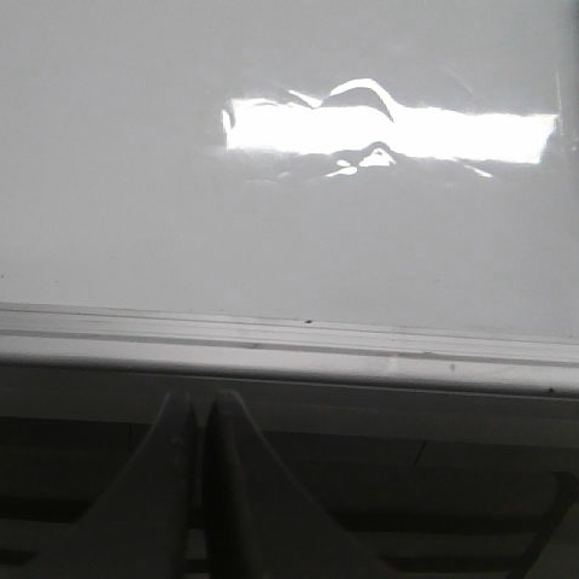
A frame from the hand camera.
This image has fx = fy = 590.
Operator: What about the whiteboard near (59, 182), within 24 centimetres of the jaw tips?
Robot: yes
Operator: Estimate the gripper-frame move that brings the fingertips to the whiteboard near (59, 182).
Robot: left: 5.1 centimetres, then up: 2.4 centimetres, then forward: 11.7 centimetres
